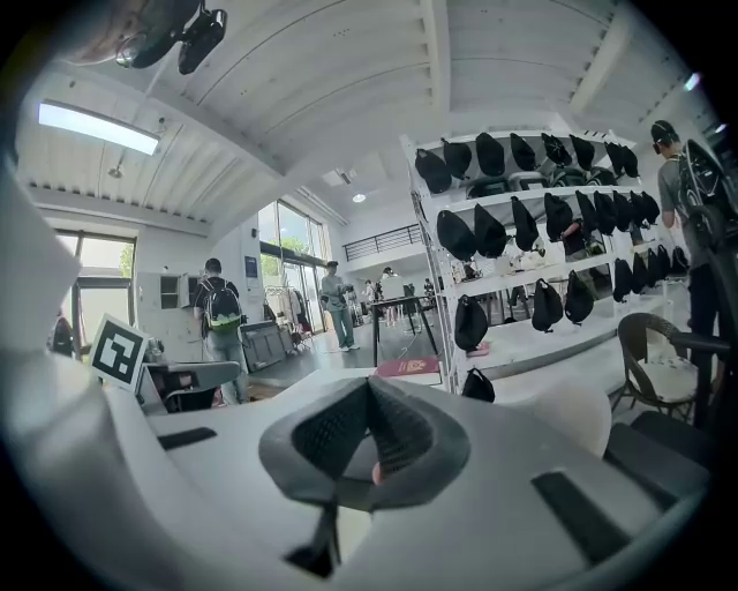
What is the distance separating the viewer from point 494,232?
0.64 meters

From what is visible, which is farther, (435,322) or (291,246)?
(291,246)

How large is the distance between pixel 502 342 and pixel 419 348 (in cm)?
148.5

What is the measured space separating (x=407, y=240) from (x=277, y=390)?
540.7cm

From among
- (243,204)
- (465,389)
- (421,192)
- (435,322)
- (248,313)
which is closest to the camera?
(465,389)

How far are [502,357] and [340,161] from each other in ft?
7.08

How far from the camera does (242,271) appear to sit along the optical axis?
287.6 centimetres

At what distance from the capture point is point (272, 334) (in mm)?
2861

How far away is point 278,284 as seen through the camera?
3.90 metres

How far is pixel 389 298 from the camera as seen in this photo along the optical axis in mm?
2001

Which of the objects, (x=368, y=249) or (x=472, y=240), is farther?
(x=368, y=249)

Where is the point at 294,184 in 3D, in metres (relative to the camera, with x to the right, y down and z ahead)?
(-0.863, -1.278, 1.765)

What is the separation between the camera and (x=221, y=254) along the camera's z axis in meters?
2.52

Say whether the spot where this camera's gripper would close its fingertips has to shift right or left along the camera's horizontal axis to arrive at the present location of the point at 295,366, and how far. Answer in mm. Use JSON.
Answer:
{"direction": "left", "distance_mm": 1100}

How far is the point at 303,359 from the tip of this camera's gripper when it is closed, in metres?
3.04

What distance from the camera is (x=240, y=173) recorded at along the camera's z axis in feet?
5.24

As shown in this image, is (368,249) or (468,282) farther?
(368,249)

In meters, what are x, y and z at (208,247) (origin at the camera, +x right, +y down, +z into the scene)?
(-2.886, -0.814, 2.431)

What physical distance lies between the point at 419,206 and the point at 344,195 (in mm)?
5025

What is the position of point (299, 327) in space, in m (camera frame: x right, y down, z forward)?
(-1.528, 0.769, 3.675)

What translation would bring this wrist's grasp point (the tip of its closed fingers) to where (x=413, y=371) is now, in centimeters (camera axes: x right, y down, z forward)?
(15.2, 19.8, 41.1)

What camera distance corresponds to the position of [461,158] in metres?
0.69

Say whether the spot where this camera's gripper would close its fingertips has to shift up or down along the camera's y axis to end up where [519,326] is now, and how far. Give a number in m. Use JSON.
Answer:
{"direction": "down", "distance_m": 0.181}

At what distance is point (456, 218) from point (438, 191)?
21.4 centimetres

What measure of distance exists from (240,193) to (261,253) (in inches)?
74.81

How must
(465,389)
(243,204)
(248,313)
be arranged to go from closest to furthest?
(465,389), (243,204), (248,313)

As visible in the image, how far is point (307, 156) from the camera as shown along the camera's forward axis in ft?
5.20
